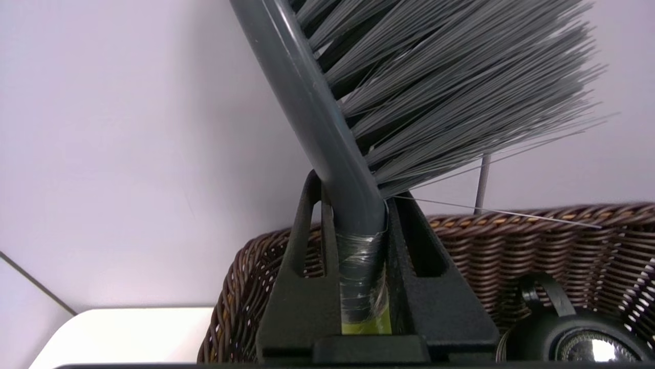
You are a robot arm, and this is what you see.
In the actual world, the point at x=73, y=156 is how far from the point at x=617, y=292 (cm)? Return JSON.
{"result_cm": 38.4}
Give me the range from the camera to the point at x=73, y=156. (in cm) Return JSON.
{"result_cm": 22.4}
what is distance of the point at x=617, y=292 to the camera
(in cm) Return JSON.
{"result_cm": 22.4}
Less than 68 centimeters between the lens and the point at x=139, y=325? Return JSON.
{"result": true}
What's the range from the camera to the point at x=541, y=264 (cm)? Return JSON.
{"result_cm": 22.2}
dist the point at x=240, y=149 to the point at x=139, y=325 (cm)? Return JSON.
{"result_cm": 23.7}
